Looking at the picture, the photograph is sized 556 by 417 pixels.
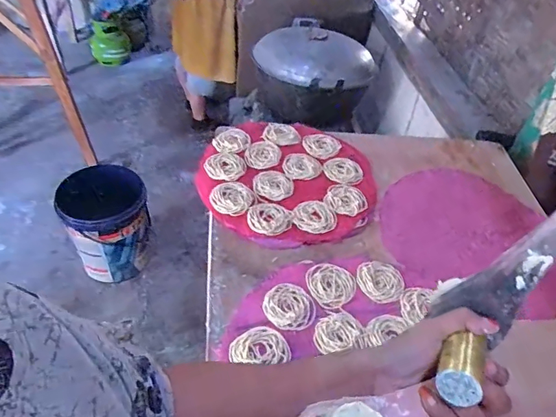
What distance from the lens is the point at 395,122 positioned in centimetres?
169.4

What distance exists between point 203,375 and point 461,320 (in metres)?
0.233

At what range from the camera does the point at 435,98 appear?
150.3 cm

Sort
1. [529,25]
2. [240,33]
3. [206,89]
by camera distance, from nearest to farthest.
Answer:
[529,25]
[240,33]
[206,89]

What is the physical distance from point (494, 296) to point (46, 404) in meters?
0.337

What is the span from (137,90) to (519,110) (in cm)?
203.9

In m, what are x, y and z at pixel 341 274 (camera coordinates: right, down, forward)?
(0.100, 0.103, 0.705)

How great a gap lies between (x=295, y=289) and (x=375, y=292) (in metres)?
0.124

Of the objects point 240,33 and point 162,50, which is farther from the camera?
point 162,50

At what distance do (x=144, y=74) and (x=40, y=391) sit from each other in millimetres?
2619

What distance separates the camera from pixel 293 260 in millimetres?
722

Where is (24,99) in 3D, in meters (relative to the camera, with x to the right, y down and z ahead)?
(-1.349, -0.581, 2.386)

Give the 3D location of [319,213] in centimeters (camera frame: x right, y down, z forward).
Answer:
(7.2, 0.9, 78.8)

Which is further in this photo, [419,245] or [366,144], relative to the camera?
[366,144]

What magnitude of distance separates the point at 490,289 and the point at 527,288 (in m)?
0.027

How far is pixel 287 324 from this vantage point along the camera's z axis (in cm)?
63.2

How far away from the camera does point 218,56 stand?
2.330 meters

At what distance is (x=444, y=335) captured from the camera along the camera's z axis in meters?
0.374

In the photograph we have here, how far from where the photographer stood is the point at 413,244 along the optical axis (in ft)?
2.577

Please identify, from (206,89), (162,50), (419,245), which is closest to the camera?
(419,245)

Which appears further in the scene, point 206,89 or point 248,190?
point 206,89

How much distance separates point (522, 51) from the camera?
3.977 ft

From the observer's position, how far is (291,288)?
670 mm
